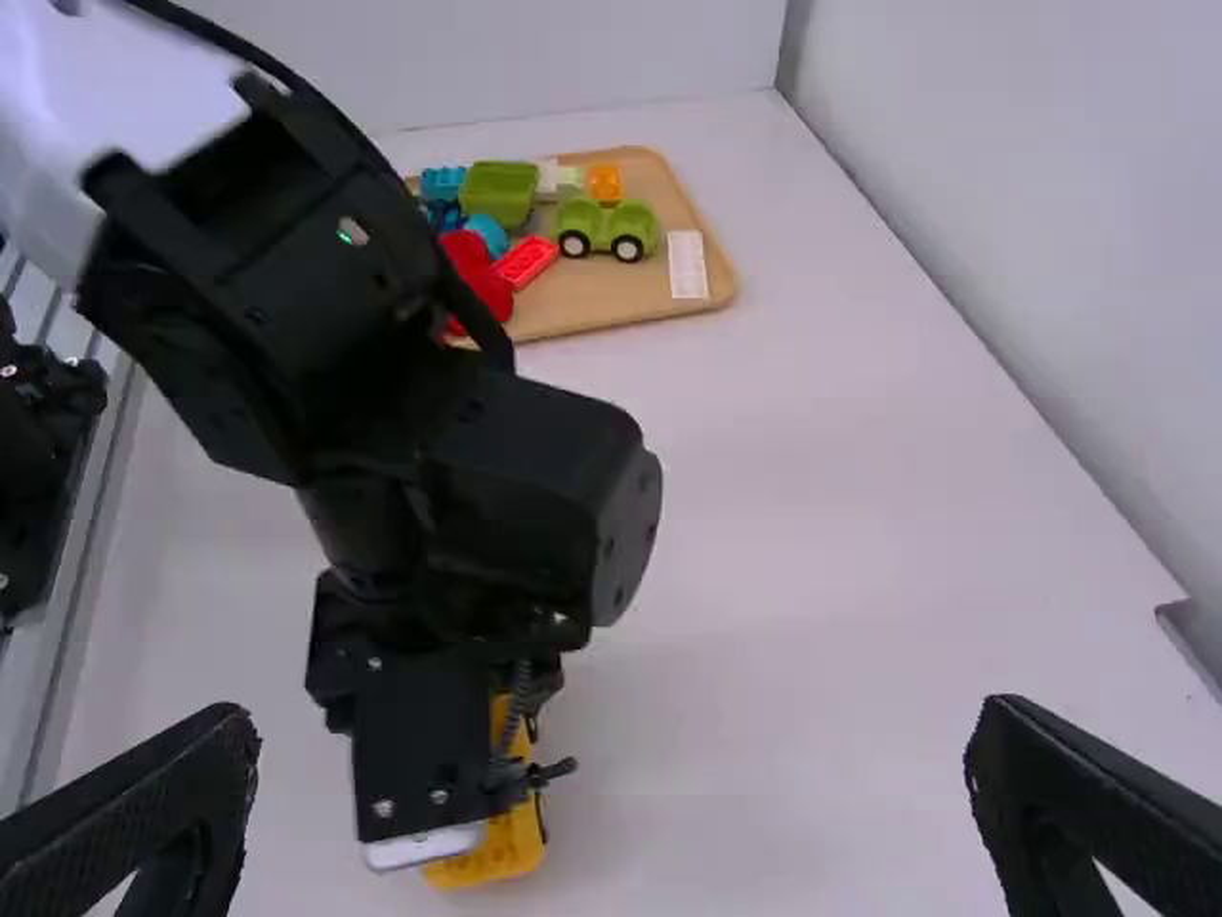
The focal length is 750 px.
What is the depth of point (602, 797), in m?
0.390
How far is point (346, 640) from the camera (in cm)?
30.0
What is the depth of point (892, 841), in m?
0.376
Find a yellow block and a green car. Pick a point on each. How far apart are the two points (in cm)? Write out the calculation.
Yellow block: pixel (510, 851), depth ~ 33.7 cm
Green car: pixel (625, 230), depth ~ 65.9 cm
Difference in the image plane ~ 38.7 cm
Depth difference = 65.9 - 33.7 = 32.2 cm
Distance = sqrt(difference in the image plane**2 + depth difference**2) = sqrt(38.7**2 + 32.2**2) = 50.3 cm
